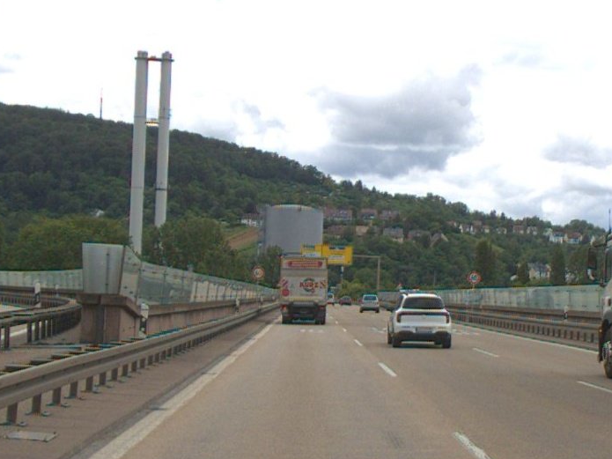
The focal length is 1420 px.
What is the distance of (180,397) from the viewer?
21281 millimetres

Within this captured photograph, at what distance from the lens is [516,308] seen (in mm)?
74551

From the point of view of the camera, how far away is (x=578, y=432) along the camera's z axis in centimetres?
1654

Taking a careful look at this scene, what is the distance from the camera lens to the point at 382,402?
21057 millimetres

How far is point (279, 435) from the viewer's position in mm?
15687

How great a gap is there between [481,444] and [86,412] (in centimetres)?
492

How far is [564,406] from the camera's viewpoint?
20.3 m

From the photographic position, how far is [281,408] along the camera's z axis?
19639 mm

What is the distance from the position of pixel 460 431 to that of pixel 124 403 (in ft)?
16.3

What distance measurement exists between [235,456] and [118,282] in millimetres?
17063

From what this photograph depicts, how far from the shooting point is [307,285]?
76.2 meters

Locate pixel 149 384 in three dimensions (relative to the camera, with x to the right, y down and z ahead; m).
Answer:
(-2.53, 2.39, 23.11)

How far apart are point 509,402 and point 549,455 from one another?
7700 mm

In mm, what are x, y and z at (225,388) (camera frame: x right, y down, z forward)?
(-1326, 2514, 23579)

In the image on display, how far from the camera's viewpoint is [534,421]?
702 inches

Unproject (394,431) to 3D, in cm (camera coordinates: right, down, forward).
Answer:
(102, 224, 1646)
